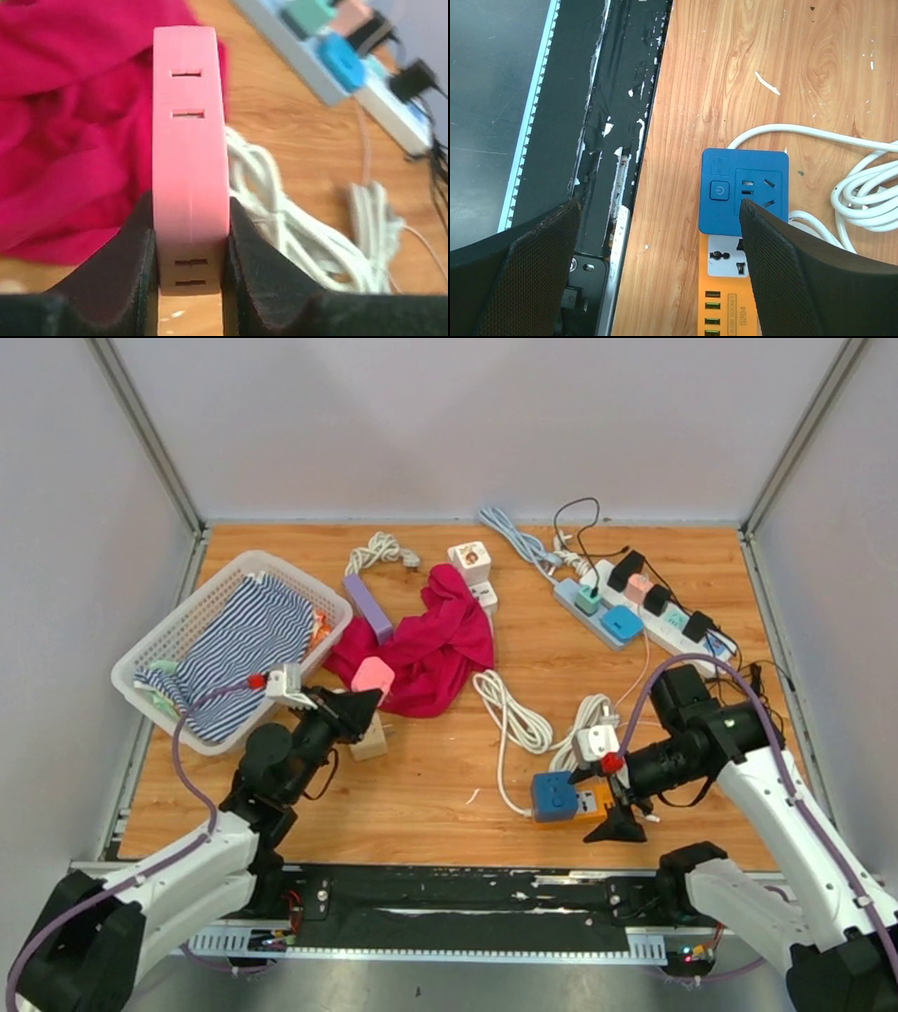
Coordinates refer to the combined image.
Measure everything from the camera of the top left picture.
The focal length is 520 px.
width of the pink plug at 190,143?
1.6 cm.
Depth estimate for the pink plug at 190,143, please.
11.2 cm.
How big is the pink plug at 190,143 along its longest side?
6.6 cm.
